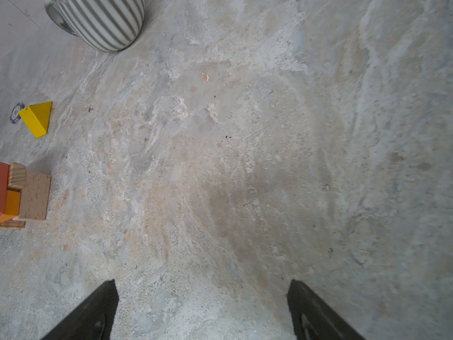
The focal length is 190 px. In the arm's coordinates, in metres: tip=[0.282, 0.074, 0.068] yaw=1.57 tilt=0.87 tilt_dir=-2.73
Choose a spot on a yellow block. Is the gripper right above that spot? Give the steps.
Yellow block: at (34, 114)
Where the gripper would land: (231, 277)
Error right in the image ≈ -0.290 m
Error up in the image ≈ 0.207 m
Image right, in the arm's axes = (cos(yaw), sin(yaw)) = (cos(1.57), sin(1.57)) = (0.001, 1.000)
Image up, in the arm's axes = (-sin(yaw), cos(yaw)) = (-1.000, 0.001)
Move = error right * image right + error up * image up = -0.290 * (0.001, 1.000) + 0.207 * (-1.000, 0.001) = (-0.207, -0.290) m
Target = tip + move = (0.282, 0.074) + (-0.207, -0.290) = (0.075, -0.216) m
Length of the move = sqrt((-0.207)^2 + (-0.290)^2) = 0.356 m
Lined up (within 0.02 m)? 0.356 >= 0.02, so no
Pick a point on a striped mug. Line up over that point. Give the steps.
Striped mug: at (106, 23)
Where the gripper would land: (231, 277)
Error right in the image ≈ -0.117 m
Error up in the image ≈ 0.251 m
Image right, in the arm's axes = (cos(yaw), sin(yaw)) = (cos(1.57), sin(1.57)) = (0.001, 1.000)
Image up, in the arm's axes = (-sin(yaw), cos(yaw)) = (-1.000, 0.001)
Move = error right * image right + error up * image up = -0.117 * (0.001, 1.000) + 0.251 * (-1.000, 0.001) = (-0.251, -0.117) m
Target = tip + move = (0.282, 0.074) + (-0.251, -0.117) = (0.031, -0.043) m
Length of the move = sqrt((-0.251)^2 + (-0.117)^2) = 0.277 m
Lined up already (within 0.02 m)? 0.277 >= 0.02, so no
